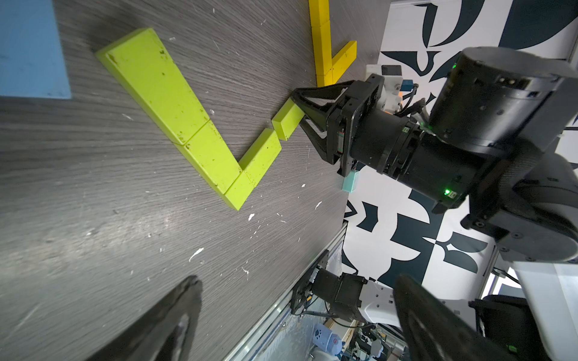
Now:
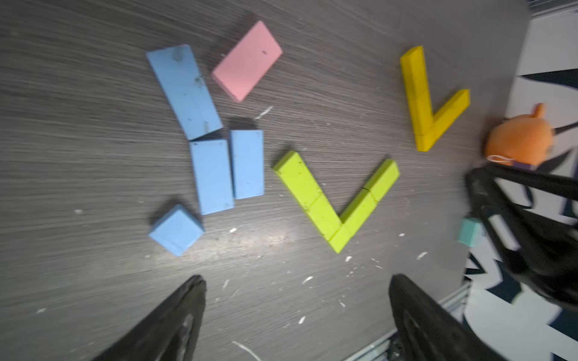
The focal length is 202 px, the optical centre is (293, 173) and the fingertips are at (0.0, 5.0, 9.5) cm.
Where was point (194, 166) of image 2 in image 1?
out of view
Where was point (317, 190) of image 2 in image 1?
[201, 114]
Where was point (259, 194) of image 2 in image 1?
[60, 97]
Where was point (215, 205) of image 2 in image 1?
out of view
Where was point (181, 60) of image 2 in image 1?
out of view
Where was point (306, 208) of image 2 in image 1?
[182, 143]
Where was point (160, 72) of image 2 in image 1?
out of view
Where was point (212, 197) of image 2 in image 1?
out of view
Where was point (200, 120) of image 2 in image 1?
out of view
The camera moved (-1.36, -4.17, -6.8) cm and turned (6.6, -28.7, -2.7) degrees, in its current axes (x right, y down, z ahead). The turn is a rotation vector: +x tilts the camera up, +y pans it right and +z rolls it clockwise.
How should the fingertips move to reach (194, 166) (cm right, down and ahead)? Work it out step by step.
Same point in image 1: out of view, so can't triangulate
Depth by eye ≈ 16.9 cm
Right of the camera = (x - centre x) · depth / focal length = (194 - 293) · 16.9 / 202 = -8.3 cm
Down from the camera = (y - centre y) · depth / focal length = (166 - 173) · 16.9 / 202 = -0.6 cm
From the fingertips = (right, down, depth) - fingertips = (-8.3, -0.6, 16.9) - (0.0, 5.0, 9.5) = (-8.3, -5.6, 7.4) cm
Is that point where the fingertips would close? no
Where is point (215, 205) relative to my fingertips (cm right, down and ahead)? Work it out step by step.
Same point in image 1: out of view, so can't triangulate
Depth by eye ≈ 18.5 cm
Right of the camera = (x - centre x) · depth / focal length = (215 - 293) · 18.5 / 202 = -7.1 cm
Down from the camera = (y - centre y) · depth / focal length = (205 - 173) · 18.5 / 202 = 2.9 cm
From the fingertips = (right, down, depth) - fingertips = (-7.1, 2.9, 18.5) - (0.0, 5.0, 9.5) = (-7.1, -2.1, 9.0) cm
Is that point where the fingertips would close? no
